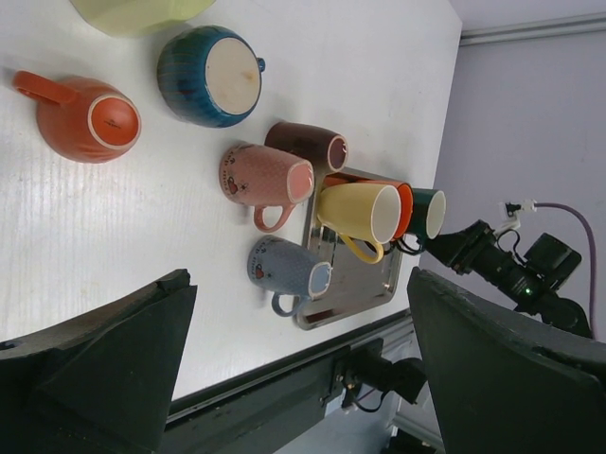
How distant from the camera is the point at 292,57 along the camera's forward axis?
0.45m

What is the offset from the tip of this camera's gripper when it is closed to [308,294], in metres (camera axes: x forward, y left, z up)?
(0.278, -0.004, -0.054)

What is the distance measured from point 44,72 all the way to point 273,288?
0.997ft

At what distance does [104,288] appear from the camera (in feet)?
1.07

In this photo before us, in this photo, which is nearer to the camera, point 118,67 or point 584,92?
point 118,67

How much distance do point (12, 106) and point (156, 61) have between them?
4.70 inches

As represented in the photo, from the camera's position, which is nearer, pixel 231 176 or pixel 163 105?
pixel 163 105

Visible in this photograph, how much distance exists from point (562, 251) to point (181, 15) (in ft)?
1.99

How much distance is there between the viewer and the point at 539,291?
0.58 m

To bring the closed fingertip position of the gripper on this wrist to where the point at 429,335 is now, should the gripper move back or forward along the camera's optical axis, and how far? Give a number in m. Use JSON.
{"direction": "back", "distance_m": 0.025}

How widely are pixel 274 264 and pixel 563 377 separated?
15.35 inches

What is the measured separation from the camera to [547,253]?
0.58 m

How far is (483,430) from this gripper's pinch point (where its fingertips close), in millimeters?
82

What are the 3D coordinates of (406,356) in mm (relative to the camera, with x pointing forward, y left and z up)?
(1003, -273, -334)

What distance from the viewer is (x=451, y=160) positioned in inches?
37.00

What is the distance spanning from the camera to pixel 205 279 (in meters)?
0.41

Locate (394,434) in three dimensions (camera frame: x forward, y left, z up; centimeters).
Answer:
(105.2, -25.3, -57.6)

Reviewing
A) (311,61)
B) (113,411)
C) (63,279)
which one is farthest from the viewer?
(311,61)

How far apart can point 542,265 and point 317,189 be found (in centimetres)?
37.7

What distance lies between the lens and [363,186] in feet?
1.67

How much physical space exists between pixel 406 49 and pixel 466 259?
0.40 metres

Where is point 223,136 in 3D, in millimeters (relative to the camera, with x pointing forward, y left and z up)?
(398, 88, 103)

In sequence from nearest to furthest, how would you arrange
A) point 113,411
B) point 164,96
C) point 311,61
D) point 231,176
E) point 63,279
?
point 113,411 → point 63,279 → point 164,96 → point 231,176 → point 311,61

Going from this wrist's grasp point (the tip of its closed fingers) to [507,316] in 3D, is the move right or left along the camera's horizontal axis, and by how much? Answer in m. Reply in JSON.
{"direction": "right", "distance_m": 0.052}

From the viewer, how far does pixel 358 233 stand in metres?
0.50

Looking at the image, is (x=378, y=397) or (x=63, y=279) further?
(x=378, y=397)

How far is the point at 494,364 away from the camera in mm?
81
